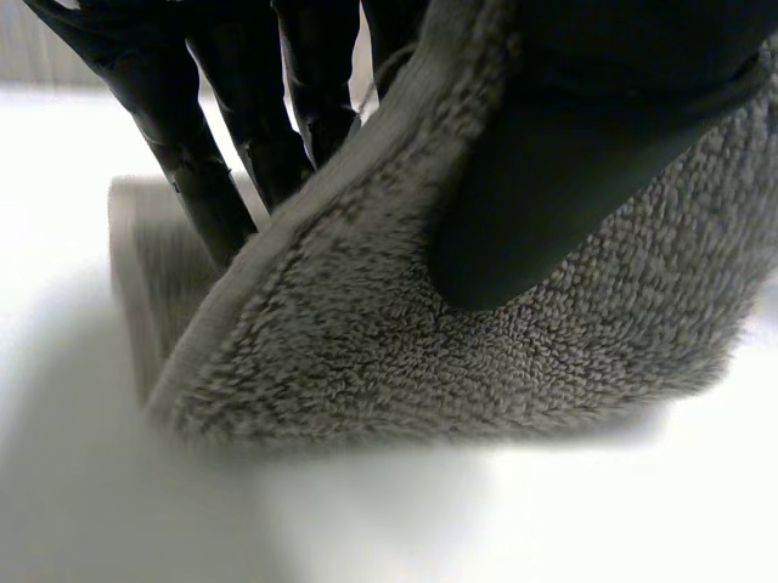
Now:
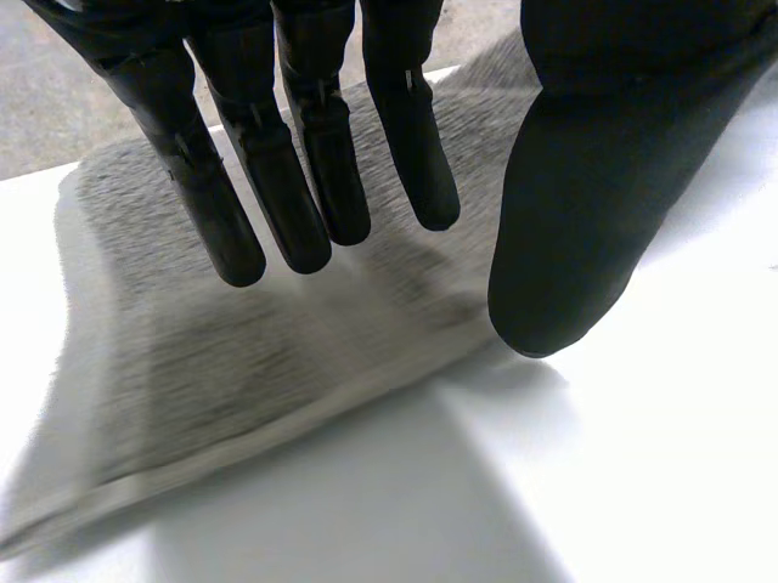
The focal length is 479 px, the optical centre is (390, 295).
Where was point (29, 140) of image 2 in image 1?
out of view
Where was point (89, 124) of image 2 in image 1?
out of view
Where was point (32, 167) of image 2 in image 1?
out of view
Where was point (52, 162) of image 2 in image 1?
out of view
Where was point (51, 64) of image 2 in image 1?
out of view
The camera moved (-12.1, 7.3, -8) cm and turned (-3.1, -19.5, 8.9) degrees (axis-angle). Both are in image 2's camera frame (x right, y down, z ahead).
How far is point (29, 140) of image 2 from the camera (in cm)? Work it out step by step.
In image 1: out of view, so can't triangulate
Depth: about 59.6 cm
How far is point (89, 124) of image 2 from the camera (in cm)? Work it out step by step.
In image 1: out of view, so can't triangulate
Depth: about 61.0 cm
